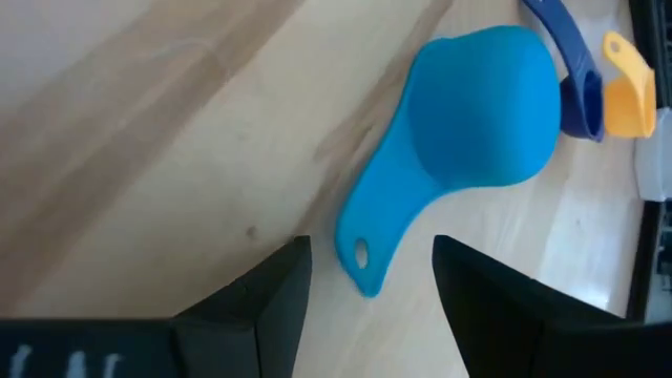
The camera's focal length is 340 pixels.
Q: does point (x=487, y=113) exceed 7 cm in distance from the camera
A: yes
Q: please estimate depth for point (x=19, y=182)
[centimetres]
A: about 6.5 cm
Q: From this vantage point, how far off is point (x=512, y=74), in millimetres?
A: about 120 mm
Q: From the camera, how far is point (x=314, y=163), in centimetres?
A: about 11.1 cm
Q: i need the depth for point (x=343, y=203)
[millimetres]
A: about 119 mm
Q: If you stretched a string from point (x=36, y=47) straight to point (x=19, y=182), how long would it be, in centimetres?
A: about 2.7 cm
